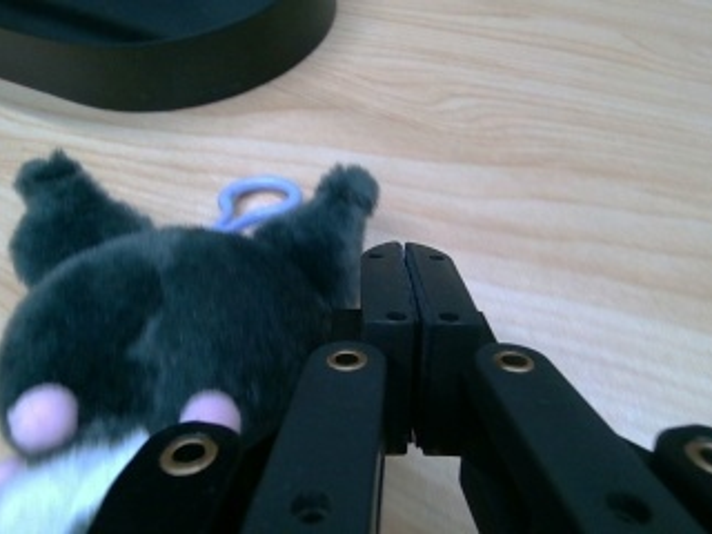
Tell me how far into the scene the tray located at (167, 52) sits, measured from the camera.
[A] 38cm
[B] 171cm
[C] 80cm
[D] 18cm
D
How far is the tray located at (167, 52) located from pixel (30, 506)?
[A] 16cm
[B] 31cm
A
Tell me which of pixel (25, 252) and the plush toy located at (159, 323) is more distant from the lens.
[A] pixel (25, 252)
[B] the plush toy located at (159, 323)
A
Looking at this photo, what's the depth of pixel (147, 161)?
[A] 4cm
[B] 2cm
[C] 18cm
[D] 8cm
C
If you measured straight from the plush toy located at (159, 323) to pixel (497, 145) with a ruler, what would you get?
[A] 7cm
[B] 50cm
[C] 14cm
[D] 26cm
C
